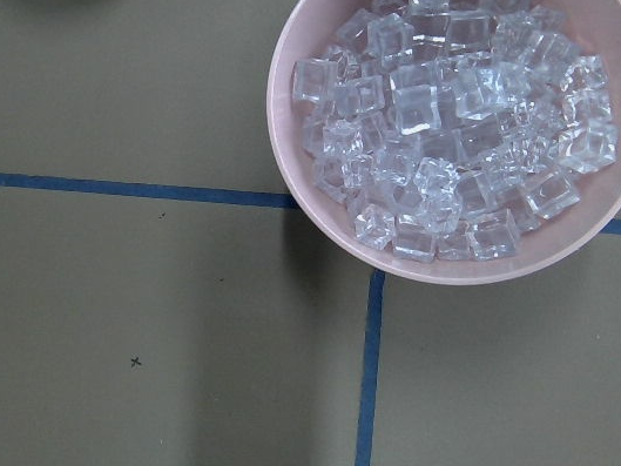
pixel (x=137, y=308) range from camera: 39 cm
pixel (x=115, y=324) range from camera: 39 cm
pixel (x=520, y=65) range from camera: 32 cm
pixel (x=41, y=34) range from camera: 42 cm
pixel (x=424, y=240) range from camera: 33 cm
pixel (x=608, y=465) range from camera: 36 cm
